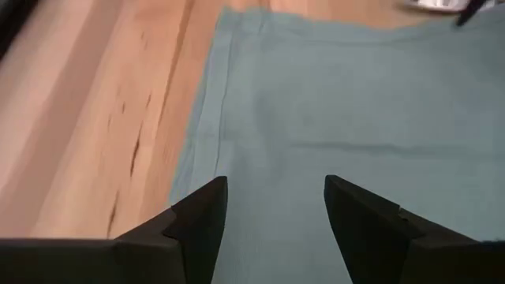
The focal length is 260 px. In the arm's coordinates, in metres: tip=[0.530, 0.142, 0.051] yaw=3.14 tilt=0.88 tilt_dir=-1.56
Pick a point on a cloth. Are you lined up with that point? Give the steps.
Cloth: at (361, 103)
Going straight down, the gripper lands at: (273, 217)
Gap right in the picture ≈ 0.067 m
Gap up in the picture ≈ 0.080 m
Picture right, in the arm's axes = (cos(yaw), sin(yaw)) = (cos(3.14), sin(3.14)) = (-1.000, 0.002)
Picture up, in the arm's axes = (-sin(yaw), cos(yaw)) = (-0.002, -1.000)
Move = gap right * picture right + gap up * picture up = 0.067 * (-1.000, 0.002) + 0.080 * (-0.002, -1.000) = (-0.067, -0.080) m
Goal = tip + move = (0.530, 0.142) + (-0.067, -0.080) = (0.463, 0.062) m
Distance to move = sqrt((-0.067)^2 + (-0.080)^2) = 0.104 m
Lined up (within 0.02 m)? 0.104 >= 0.02, so no
